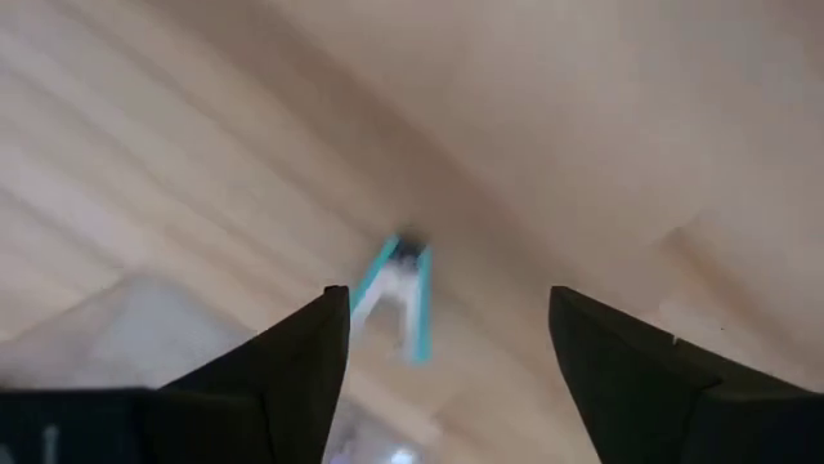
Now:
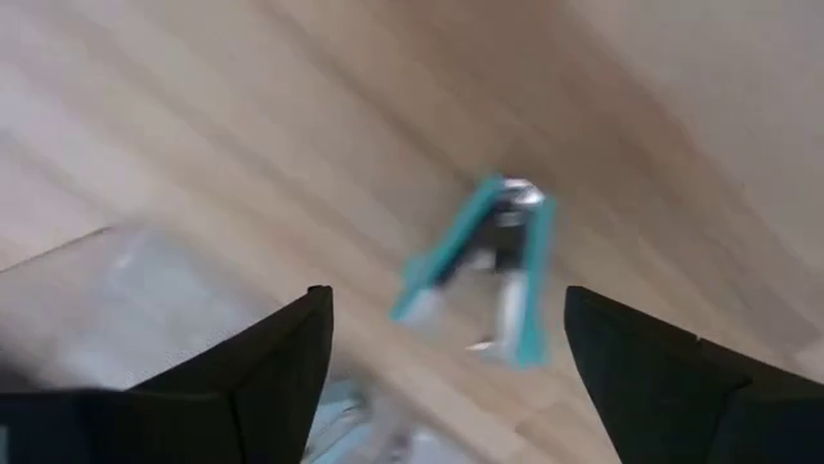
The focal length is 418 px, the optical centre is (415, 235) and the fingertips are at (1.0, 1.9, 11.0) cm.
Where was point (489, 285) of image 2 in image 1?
[397, 307]
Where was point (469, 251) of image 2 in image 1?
[383, 285]
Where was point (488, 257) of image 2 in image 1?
[395, 289]
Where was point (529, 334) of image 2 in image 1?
[420, 337]
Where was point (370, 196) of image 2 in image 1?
[308, 250]
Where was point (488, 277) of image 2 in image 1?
[396, 302]
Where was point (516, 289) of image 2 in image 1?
[413, 310]
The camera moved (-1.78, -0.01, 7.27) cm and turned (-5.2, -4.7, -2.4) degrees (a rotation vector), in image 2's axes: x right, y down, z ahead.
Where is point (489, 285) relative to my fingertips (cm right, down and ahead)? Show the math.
Same point in image 1: (397, 307)
Lens distortion: small
Without the rotation = (397, 307) rotated by (5.2, 4.7, 2.4) degrees = (429, 268)
Shift in x = 429 − 489 = -60 px
Pixels from centre = 429 − 415 = 14 px
Depth = (focal length × move right − pixels from centre × move ahead) / shift = (418 × (-1.78) − 14 × 7.27) / (-60) = (-744.04 − 101.78) / (-60) = -845.82 / (-60) = 14.1 cm
Right of the camera = (x − centre x) × depth / focal length = (489 − 415) × 14.1 / 418 = 2.5 cm
Down from the camera = (y − centre y) × depth / focal length = (285 − 235) × 14.1 / 418 = 1.7 cm
From the fingertips = (right, down, depth) − fingertips = (2.5, 1.7, 14.1) − (1.0, 1.9, 11.0) = (1.5, -0.2, 3.1) cm
Between the fingers? no
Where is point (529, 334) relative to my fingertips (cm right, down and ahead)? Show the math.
Same point in image 1: (420, 337)
Lens distortion: small
Without the rotation = (420, 337) rotated by (5.2, 4.7, 2.4) degrees = (451, 299)
Shift in x = 451 − 529 = -78 px
Pixels from centre = 451 − 415 = 36 px
Depth = (focal length × move right − pixels from centre × move ahead) / shift = (418 × (-1.78) − 36 × 7.27) / (-78) = (-744.04 − 261.72) / (-78) = -1005.76 / (-78) = 12.9 cm
Right of the camera = (x − centre x) × depth / focal length = (529 − 415) × 12.9 / 418 = 3.5 cm
Down from the camera = (y − centre y) × depth / focal length = (334 − 235) × 12.9 / 418 = 3.1 cm
From the fingertips = (right, down, depth) − fingertips = (3.5, 3.1, 12.9) − (1.0, 1.9, 11.0) = (2.5, 1.2, 1.9) cm
Between the fingers? maybe
